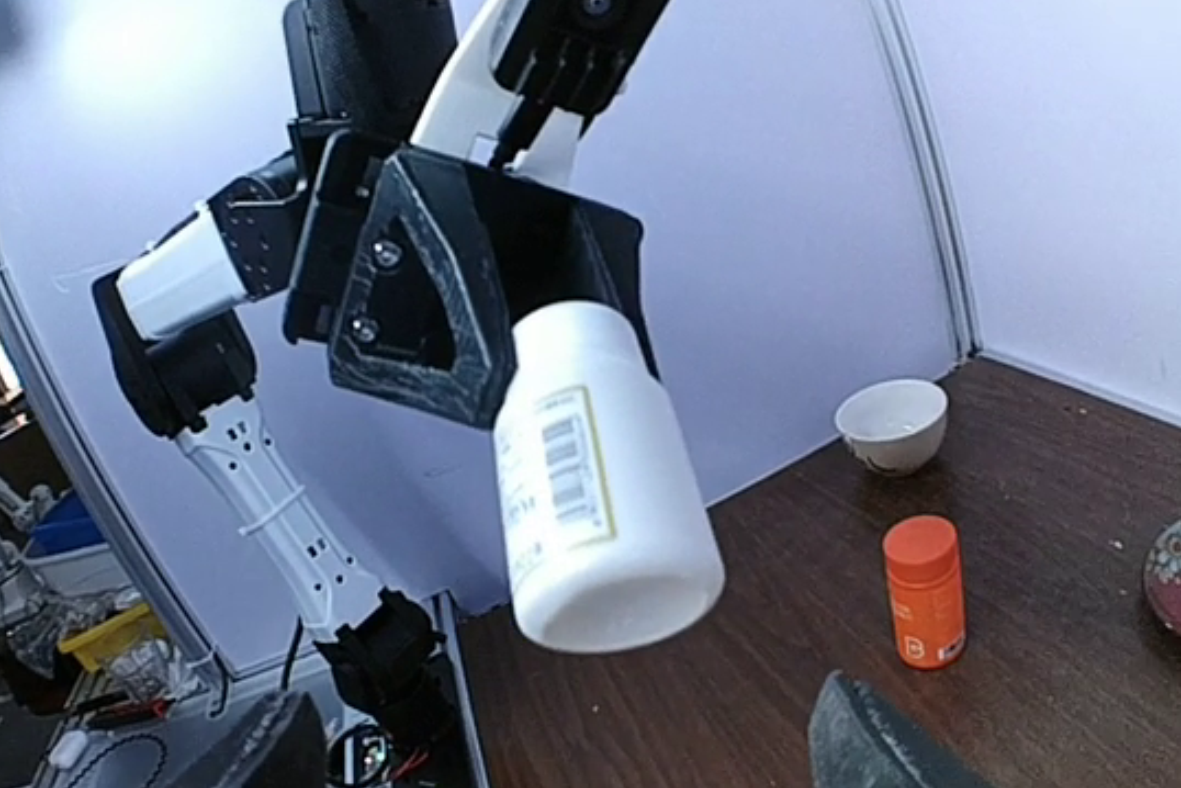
Operator: If someone meant to list the white bottle at (x=611, y=538) and the small bottle at (x=923, y=569) from right to left but mistakenly went left to right, which would they name first, the white bottle at (x=611, y=538) or the small bottle at (x=923, y=569)?
Robot: the white bottle
Operator: When rendering a z-buffer whose values increase with distance from the camera, which has the larger value, the white bottle at (x=611, y=538) or the small bottle at (x=923, y=569)?
Robot: the small bottle
Operator: If this photo were placed immediately to the left of another photo, would the small bottle at (x=923, y=569) be closer to the join than to this photo's outer edge?
Robot: yes
Operator: A rangefinder aimed at the small bottle at (x=923, y=569) accidentally measured the white bottle at (x=611, y=538) instead. Is the resulting reading for the small bottle at (x=923, y=569) too low or too high?
Robot: too low
